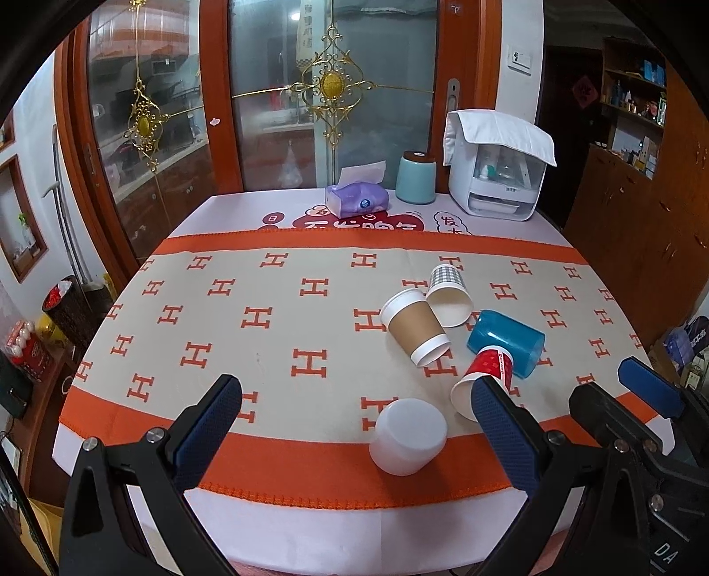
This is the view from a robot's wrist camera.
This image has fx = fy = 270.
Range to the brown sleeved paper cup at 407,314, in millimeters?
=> 334 millimeters.
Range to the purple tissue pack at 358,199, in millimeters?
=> 622 millimeters.
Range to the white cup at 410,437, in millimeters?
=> 197 millimeters.
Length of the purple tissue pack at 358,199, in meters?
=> 0.158 meters.
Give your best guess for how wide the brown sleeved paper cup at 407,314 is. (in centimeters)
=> 5.8 centimeters.
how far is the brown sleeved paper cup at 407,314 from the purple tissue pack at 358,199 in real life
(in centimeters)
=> 39.2 centimeters.
